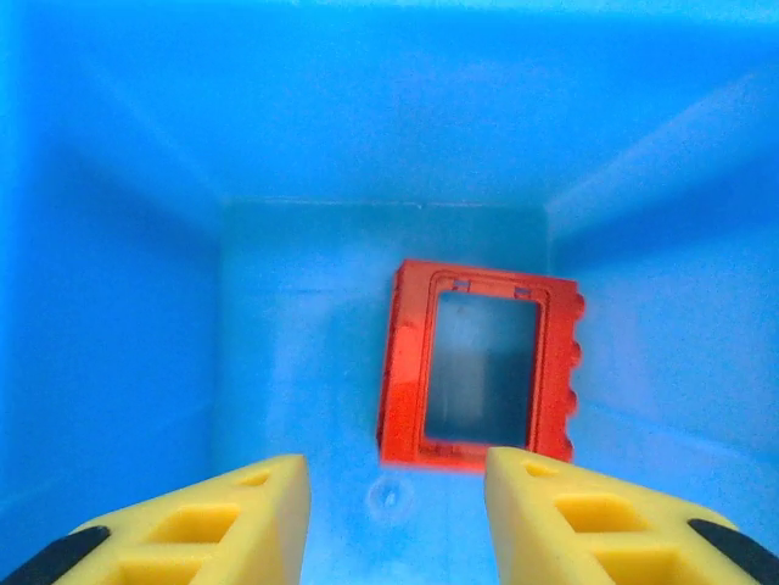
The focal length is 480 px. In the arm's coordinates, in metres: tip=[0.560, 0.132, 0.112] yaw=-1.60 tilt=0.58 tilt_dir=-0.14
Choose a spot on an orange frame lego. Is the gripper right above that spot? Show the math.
Orange frame lego: pixel (420, 280)
Going straight down, the gripper lands at: (383, 431)
Error right in the image ≈ 0.013 m
Error up in the image ≈ 0.046 m
Image right, in the arm's axes = (cos(yaw), sin(yaw)) = (cos(-1.60), sin(-1.60)) = (-0.029, -1.000)
Image up, in the arm's axes = (-sin(yaw), cos(yaw)) = (1.000, -0.029)
Move = error right × image right + error up × image up = 0.013 × (-0.029, -1.000) + 0.046 × (1.000, -0.029) = (0.046, -0.014) m
Goal = tip + move = (0.560, 0.132) + (0.046, -0.014) = (0.606, 0.118) m
Distance to move = √(0.046² + (-0.014)²) = 0.048 m
Lined up (within 0.02 m)? 0.048 ≥ 0.02, so no
